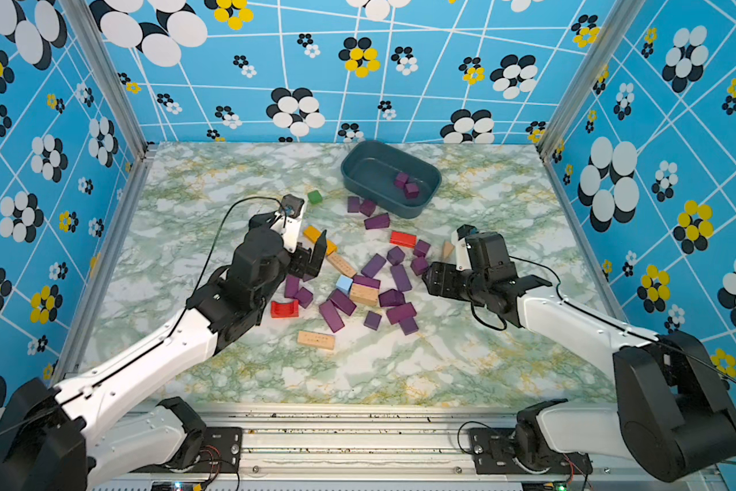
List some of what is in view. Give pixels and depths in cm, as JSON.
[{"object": "purple flat brick", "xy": [395, 314], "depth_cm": 91.7}, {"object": "small purple front cube", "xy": [372, 321], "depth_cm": 89.9}, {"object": "natural wood square brick", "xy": [359, 294], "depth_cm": 91.8}, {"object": "small purple cube", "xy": [408, 325], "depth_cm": 89.4}, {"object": "engraved natural wood brick", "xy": [342, 265], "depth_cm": 97.6}, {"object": "red flat brick", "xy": [407, 240], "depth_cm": 101.4}]
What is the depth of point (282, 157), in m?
1.210
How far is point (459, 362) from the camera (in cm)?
85.2
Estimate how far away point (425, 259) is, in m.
0.990
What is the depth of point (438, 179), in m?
1.074
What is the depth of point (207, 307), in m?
0.572
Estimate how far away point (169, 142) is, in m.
1.246
